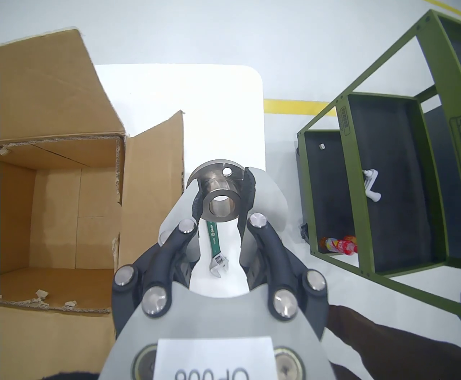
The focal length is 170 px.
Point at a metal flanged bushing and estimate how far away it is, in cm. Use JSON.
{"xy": [220, 178], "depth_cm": 12.9}
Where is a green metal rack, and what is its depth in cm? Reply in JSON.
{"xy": [407, 233], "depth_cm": 58.6}
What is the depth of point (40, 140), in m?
0.239
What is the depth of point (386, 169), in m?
0.613
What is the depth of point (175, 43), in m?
1.114
